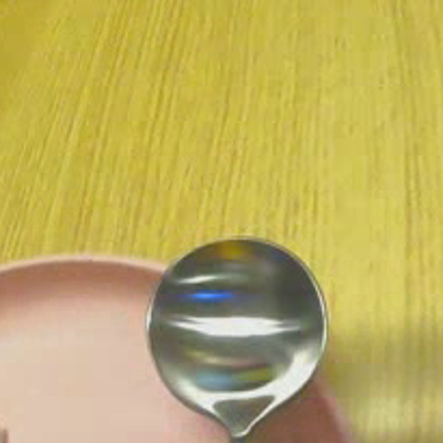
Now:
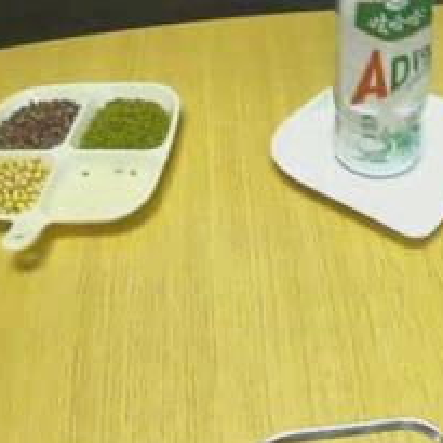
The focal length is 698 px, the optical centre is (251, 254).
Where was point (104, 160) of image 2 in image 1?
out of view
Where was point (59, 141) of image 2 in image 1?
out of view
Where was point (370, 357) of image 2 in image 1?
out of view
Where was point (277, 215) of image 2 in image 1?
out of view
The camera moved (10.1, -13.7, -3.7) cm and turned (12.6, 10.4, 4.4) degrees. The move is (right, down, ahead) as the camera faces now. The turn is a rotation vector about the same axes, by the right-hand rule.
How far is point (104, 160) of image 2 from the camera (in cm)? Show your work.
Match in image 1: out of view, so can't triangulate
Depth ~ 48.2 cm
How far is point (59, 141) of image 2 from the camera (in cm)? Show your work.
Match in image 1: out of view, so can't triangulate
Depth ~ 50.0 cm
